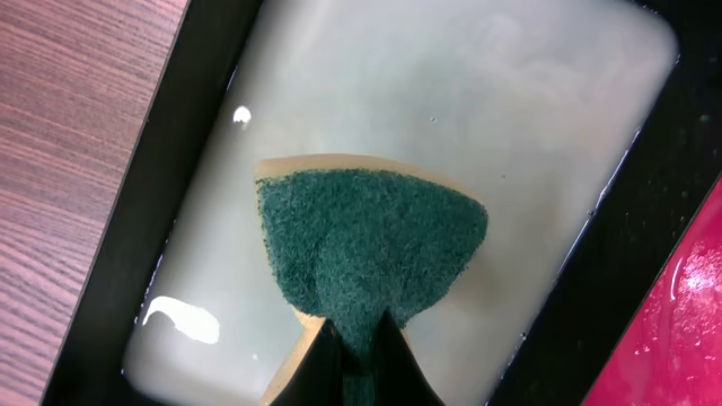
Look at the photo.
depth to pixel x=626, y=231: 14.8 cm.
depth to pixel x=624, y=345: 17.9 cm.
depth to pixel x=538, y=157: 16.2 cm.
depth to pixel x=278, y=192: 9.1 cm.
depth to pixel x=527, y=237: 16.7 cm.
